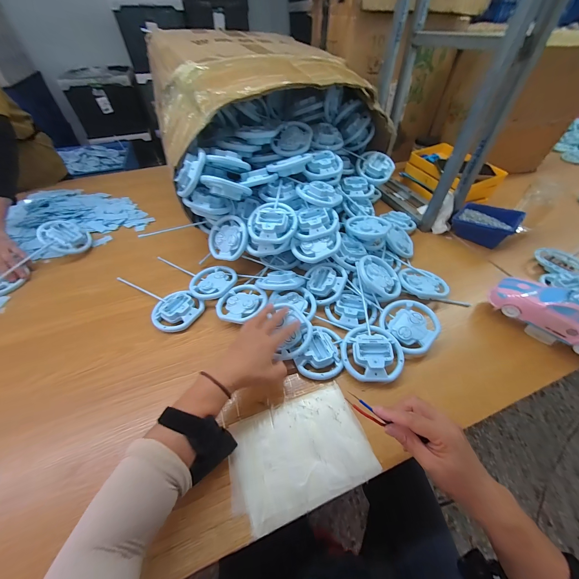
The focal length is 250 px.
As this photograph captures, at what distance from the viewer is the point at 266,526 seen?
0.319 m

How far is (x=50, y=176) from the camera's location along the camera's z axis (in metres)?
0.953

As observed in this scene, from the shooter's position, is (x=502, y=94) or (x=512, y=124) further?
(x=512, y=124)

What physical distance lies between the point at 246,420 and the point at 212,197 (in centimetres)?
44.3

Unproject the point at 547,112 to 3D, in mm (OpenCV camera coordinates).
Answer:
(762, -523, 746)

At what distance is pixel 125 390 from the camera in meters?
0.447

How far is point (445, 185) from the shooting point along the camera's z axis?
2.061 feet

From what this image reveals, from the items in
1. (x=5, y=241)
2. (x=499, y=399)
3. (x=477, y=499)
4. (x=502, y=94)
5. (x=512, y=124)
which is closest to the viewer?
(x=477, y=499)

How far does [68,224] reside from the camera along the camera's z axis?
2.263 feet

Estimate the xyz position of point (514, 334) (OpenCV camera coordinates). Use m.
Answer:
(0.441, 0.088, 0.495)

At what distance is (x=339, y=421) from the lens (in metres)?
0.394

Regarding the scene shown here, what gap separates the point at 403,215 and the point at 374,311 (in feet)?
1.191

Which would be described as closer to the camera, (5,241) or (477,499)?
(477,499)

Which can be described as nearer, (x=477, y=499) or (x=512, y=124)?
(x=477, y=499)

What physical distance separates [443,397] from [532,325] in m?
0.236

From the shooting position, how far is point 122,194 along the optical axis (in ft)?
3.611

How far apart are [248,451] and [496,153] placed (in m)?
1.211

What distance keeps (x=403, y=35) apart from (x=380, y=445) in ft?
3.120

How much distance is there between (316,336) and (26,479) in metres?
0.478

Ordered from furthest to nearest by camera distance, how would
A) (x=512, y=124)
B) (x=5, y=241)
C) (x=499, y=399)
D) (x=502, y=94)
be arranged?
(x=512, y=124) > (x=5, y=241) > (x=502, y=94) > (x=499, y=399)

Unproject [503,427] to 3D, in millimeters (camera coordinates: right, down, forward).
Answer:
(883, 571, 1042)

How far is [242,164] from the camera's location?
54.8cm

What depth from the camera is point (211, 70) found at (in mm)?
541
